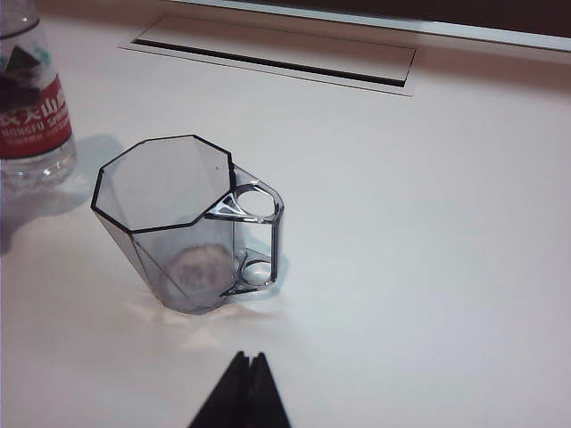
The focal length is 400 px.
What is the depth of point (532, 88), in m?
0.456
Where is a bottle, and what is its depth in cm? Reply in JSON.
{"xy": [38, 158], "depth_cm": 30.2}
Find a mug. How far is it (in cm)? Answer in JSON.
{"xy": [165, 201], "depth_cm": 27.6}
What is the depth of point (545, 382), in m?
0.249
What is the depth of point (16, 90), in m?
0.264
